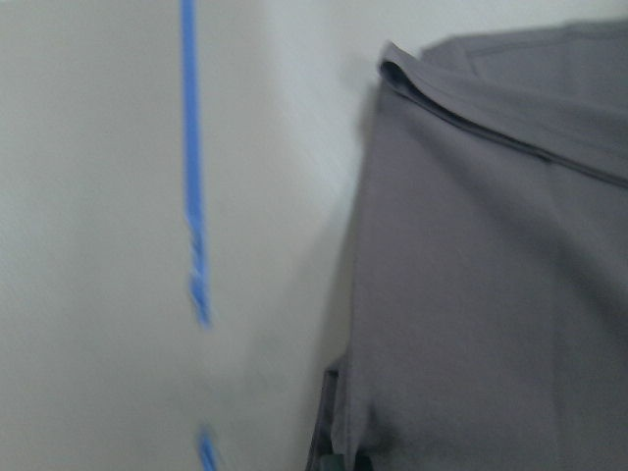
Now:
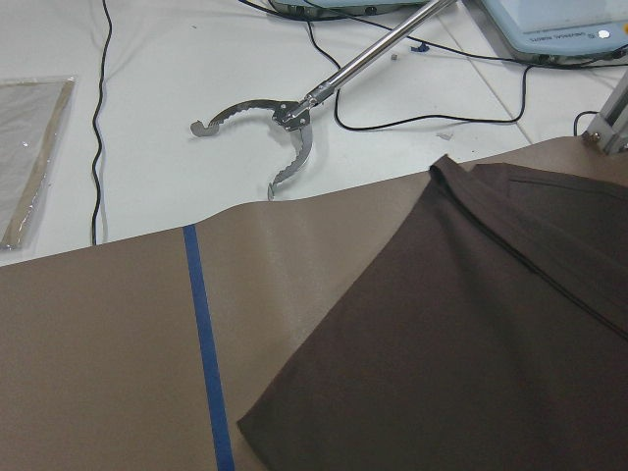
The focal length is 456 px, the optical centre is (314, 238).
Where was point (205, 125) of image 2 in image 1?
out of view
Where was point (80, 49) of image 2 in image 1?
out of view
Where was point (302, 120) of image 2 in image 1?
out of view
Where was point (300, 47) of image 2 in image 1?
out of view
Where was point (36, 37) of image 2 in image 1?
out of view
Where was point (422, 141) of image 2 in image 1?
out of view
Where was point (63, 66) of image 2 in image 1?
out of view
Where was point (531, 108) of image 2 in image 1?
out of view
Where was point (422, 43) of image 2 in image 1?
out of view
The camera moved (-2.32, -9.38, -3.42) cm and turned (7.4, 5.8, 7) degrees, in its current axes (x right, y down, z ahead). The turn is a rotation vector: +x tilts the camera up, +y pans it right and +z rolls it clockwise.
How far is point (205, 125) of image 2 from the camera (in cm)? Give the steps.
Match in image 1: out of view, so can't triangulate
Depth by eye: about 58.8 cm
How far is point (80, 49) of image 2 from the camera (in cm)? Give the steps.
Match in image 1: out of view, so can't triangulate
Depth by eye: about 67.7 cm
